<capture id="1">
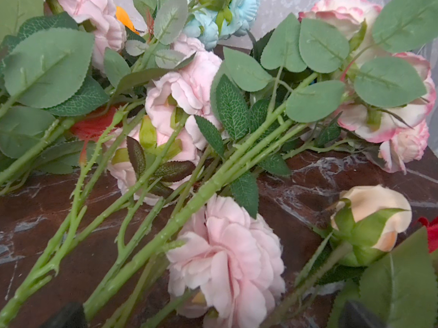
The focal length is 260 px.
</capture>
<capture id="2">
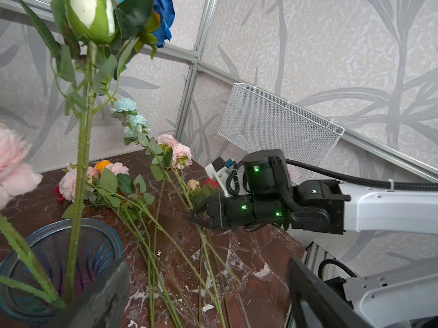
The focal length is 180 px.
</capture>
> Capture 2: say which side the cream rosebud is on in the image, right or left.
Left.
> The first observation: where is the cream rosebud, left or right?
Right.
